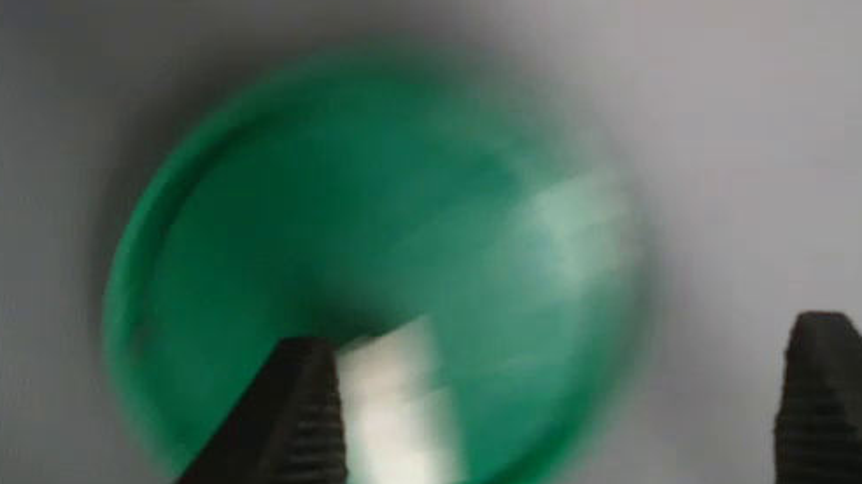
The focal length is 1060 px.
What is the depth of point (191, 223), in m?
0.170
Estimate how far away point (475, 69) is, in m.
0.168
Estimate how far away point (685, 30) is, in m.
0.170
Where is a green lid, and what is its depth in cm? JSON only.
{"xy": [296, 216], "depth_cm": 17.1}
